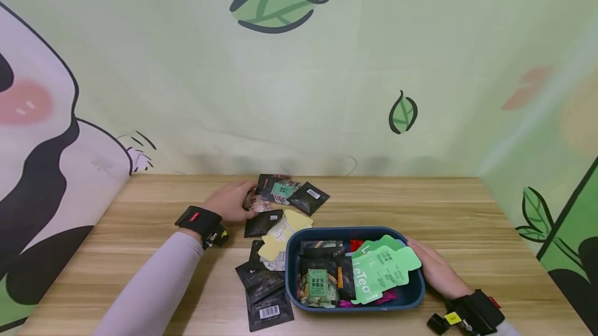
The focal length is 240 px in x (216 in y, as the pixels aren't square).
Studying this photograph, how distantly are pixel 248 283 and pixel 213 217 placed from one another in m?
0.157

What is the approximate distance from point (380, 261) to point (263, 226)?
269mm

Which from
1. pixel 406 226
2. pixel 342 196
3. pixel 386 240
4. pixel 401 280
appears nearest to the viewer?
pixel 401 280

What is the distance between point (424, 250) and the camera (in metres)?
0.450

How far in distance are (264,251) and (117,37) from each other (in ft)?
1.826

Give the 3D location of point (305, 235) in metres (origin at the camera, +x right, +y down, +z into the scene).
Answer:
(0.006, 0.161, 0.516)

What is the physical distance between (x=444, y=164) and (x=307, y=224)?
1.320 ft

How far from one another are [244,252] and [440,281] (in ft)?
1.246

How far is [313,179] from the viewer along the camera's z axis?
0.683m

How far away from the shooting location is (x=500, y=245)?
0.540 meters

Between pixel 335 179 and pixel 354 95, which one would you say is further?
pixel 335 179

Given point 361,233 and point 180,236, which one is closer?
point 180,236

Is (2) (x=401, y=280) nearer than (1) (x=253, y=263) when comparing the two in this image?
Yes

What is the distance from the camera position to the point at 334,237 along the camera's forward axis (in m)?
0.521

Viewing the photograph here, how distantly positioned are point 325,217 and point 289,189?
0.416 feet

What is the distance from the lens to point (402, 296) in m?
0.445

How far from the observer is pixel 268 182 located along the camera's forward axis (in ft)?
2.146

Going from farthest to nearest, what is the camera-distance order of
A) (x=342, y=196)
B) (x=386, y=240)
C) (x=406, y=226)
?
(x=342, y=196)
(x=406, y=226)
(x=386, y=240)

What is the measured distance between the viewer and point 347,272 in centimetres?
44.0

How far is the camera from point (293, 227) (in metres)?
0.561

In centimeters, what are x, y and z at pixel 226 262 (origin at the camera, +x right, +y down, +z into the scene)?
(-16.1, 22.2, 50.9)

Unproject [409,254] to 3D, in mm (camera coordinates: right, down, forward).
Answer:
(194, 176, 440)

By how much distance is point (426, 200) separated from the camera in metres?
0.640
